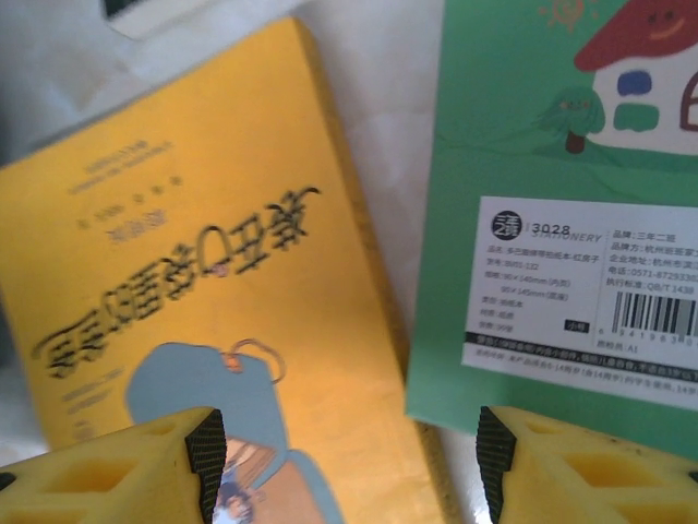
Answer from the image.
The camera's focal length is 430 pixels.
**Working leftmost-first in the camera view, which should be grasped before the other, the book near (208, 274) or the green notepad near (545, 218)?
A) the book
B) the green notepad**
A

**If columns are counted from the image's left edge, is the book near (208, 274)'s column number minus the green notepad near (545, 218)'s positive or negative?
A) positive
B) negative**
B

